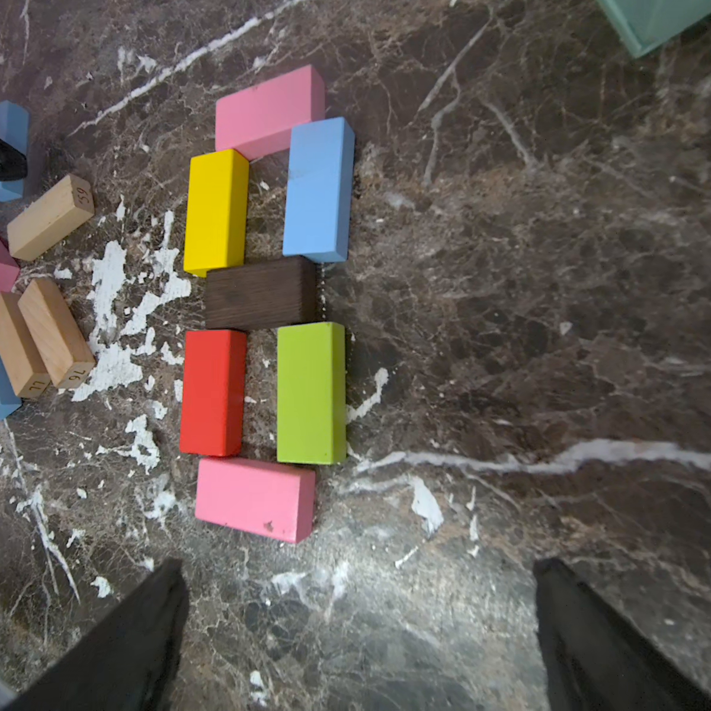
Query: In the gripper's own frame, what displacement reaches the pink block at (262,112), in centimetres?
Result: 5.2 cm to the left / 10.1 cm up / 17.4 cm forward
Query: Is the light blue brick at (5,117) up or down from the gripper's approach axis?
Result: up
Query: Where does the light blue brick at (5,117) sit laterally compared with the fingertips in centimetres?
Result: 25.1 cm to the left
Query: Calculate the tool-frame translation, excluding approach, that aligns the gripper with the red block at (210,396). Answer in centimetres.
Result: 7.8 cm to the left / 2.1 cm down
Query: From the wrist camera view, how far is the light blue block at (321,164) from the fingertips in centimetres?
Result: 16.5 cm
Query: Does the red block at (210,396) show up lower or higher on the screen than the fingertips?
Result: higher
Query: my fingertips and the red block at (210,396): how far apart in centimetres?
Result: 13.8 cm
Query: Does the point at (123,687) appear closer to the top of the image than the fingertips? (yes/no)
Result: no
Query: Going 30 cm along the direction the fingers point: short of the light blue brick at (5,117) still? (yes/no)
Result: no
